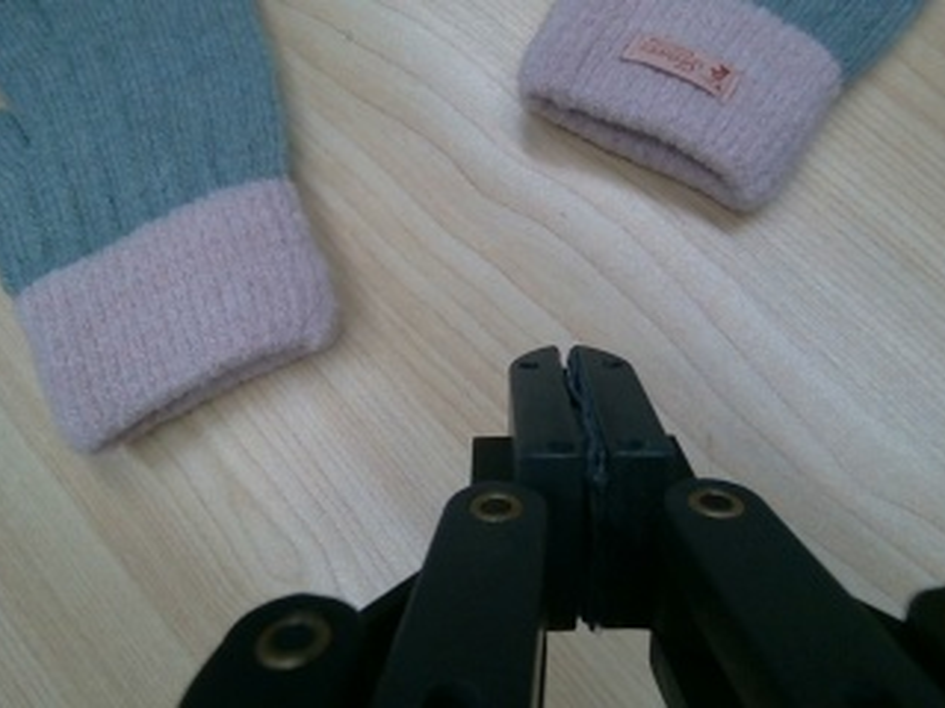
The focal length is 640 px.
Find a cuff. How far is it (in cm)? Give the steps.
Position in the image: (181, 311)
Opposite edges: (39, 377), (314, 248)
Size in pixels = √((314 − 39)² + (377 − 248)²) = 304 px
Physical size ≈ 8.0 cm
Distance = focal length × physical size / size in pixels = 640 × 8.0 / 304 = 16.8 cm
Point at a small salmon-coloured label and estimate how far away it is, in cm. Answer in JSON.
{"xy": [651, 51], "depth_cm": 17.7}
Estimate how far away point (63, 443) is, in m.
0.18
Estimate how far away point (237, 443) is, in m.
0.18
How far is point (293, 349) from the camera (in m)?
0.17
